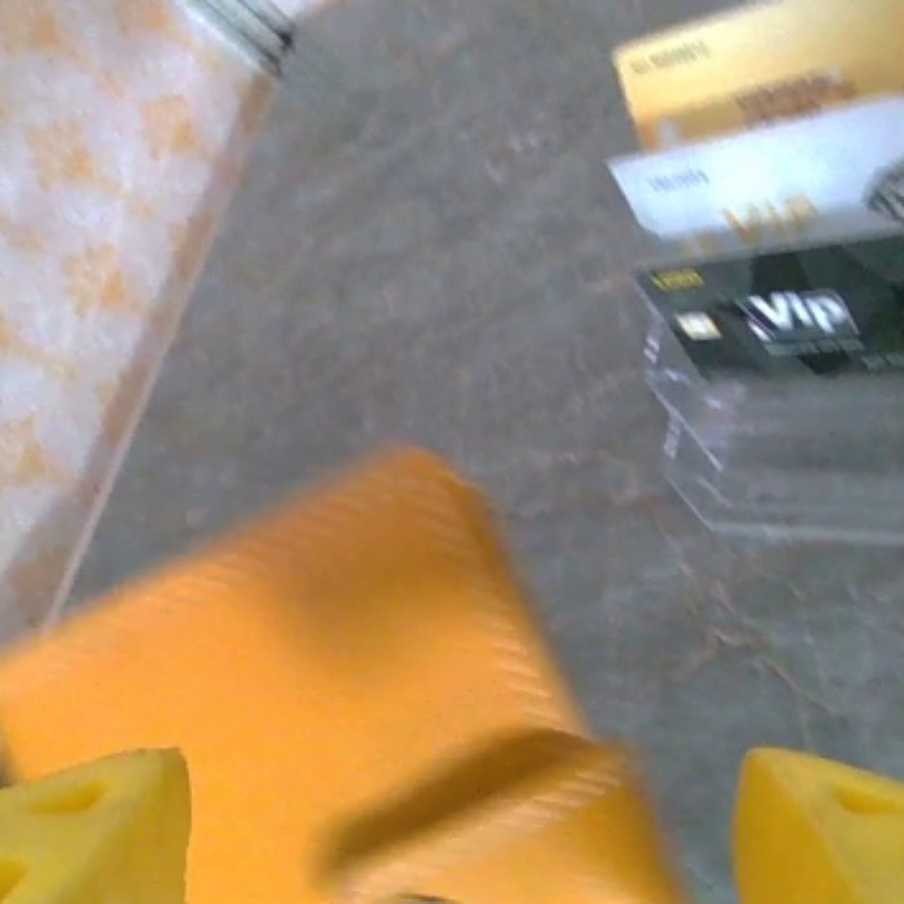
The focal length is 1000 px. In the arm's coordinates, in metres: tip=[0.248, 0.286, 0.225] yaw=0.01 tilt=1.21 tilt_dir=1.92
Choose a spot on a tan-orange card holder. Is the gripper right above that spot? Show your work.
Tan-orange card holder: at (427, 864)
Where the gripper would land: (639, 854)
Gap right in the image ≈ -0.022 m
Gap up in the image ≈ 0.000 m
Image right, in the arm's axes = (cos(yaw), sin(yaw)) = (cos(0.01), sin(0.01)) = (1.000, 0.010)
Image up, in the arm's axes = (-sin(yaw), cos(yaw)) = (-0.010, 1.000)
Move = gap right × image right + gap up × image up = -0.022 × (1.000, 0.010) + 0.000 × (-0.010, 1.000) = (-0.022, 0.000) m
Goal = tip + move = (0.248, 0.286) + (-0.022, 0.000) = (0.226, 0.286) m
Length of the move = √((-0.022)² + 0.000²) = 0.022 m
Lined up (within 0.02 m)? 0.022 ≥ 0.02, so no
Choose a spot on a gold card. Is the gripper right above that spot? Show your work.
Gold card: at (828, 42)
Where the gripper would land: (639, 854)
Gap right in the image ≈ 0.036 m
Gap up in the image ≈ 0.204 m
Image right, in the arm's axes = (cos(yaw), sin(yaw)) = (cos(0.01), sin(0.01)) = (1.000, 0.010)
Image up, in the arm's axes = (-sin(yaw), cos(yaw)) = (-0.010, 1.000)
Move = gap right × image right + gap up × image up = 0.036 × (1.000, 0.010) + 0.204 × (-0.010, 1.000) = (0.034, 0.204) m
Goal = tip + move = (0.248, 0.286) + (0.034, 0.204) = (0.282, 0.490) m
Length of the move = √(0.034² + 0.204²) = 0.207 m
Lined up (within 0.02 m)? 0.207 ≥ 0.02, so no
